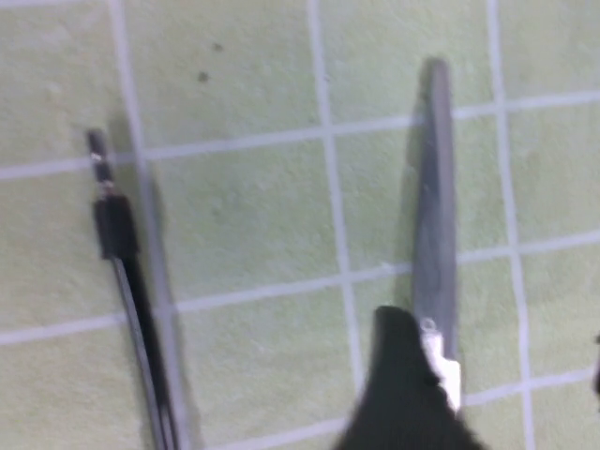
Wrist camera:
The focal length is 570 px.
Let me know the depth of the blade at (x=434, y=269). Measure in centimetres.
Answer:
16.0 cm
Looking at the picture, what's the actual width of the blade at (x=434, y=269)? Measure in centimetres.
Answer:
1.0 cm
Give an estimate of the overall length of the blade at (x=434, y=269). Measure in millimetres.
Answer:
74 mm
